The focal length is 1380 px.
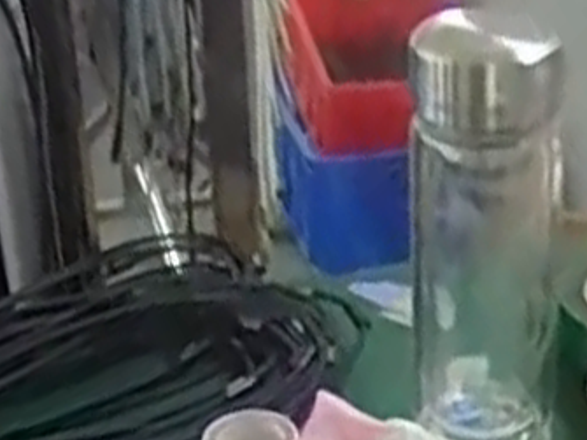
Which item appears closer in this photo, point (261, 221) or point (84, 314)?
point (84, 314)

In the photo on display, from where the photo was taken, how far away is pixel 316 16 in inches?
103.66

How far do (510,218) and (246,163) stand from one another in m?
0.89

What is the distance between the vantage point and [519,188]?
1.980 feet

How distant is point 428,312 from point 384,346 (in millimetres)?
97

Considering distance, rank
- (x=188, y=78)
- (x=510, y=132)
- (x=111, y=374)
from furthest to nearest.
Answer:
(x=188, y=78) > (x=111, y=374) > (x=510, y=132)

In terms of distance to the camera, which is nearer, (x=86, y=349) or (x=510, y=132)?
(x=510, y=132)

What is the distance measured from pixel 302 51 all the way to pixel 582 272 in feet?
6.08

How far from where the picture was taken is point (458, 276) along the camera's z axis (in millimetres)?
644

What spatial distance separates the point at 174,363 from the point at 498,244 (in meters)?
0.19

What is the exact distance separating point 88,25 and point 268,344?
1194 mm

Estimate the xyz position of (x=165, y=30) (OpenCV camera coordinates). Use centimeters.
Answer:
(-12.4, -18.3, 134.9)

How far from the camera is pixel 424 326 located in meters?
0.65

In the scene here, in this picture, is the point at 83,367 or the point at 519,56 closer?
the point at 519,56

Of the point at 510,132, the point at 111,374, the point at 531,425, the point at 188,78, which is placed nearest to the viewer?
the point at 510,132

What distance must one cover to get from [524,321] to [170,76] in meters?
0.74

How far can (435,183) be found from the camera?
1.984 ft

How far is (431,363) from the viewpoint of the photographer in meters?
0.66

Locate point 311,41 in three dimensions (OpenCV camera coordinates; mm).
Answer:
(33, -328, 2548)

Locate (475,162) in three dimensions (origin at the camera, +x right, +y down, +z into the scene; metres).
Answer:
(0.077, -0.024, 0.578)

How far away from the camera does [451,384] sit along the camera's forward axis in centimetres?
66.9

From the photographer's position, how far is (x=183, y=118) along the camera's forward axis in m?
1.36

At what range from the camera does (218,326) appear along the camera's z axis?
2.341 feet
